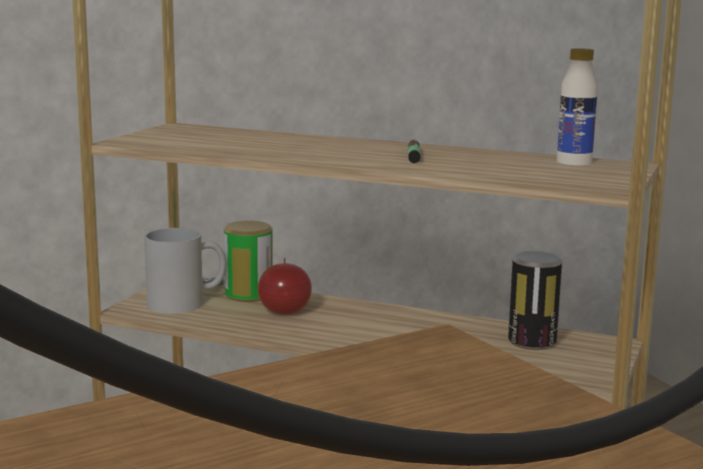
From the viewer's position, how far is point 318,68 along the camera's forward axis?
2.785 metres

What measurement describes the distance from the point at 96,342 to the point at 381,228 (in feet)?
8.950

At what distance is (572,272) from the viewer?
3274 millimetres

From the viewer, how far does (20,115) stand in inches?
99.24

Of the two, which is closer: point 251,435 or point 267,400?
point 267,400

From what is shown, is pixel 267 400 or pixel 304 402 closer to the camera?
pixel 267 400

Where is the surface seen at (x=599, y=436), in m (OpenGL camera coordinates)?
(0.087, -0.071, -0.372)

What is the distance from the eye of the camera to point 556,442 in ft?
1.179

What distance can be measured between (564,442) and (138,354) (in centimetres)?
16.6

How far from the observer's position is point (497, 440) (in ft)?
1.128

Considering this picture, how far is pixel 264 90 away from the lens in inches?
107.96

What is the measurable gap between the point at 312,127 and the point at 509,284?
812 mm

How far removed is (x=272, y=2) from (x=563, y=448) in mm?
2439

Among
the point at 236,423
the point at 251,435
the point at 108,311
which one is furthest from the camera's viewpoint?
the point at 108,311

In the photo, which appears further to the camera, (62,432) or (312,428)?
(62,432)

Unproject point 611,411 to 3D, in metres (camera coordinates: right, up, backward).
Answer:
(0.202, -0.137, -0.824)

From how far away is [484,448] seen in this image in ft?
1.110

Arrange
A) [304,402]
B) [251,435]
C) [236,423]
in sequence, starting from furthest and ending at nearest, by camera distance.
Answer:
[304,402], [251,435], [236,423]

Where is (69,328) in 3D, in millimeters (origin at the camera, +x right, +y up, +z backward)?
(-65, -22, -246)

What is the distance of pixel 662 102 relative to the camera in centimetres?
138.2

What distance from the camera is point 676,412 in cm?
39.6
